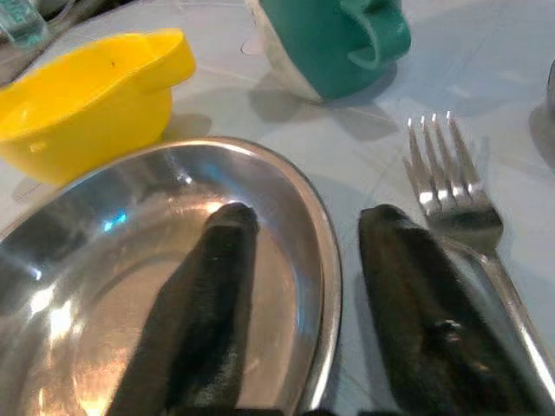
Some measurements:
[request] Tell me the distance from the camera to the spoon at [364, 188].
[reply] I don't see any spoon in this image.
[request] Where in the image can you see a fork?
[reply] [459, 208]
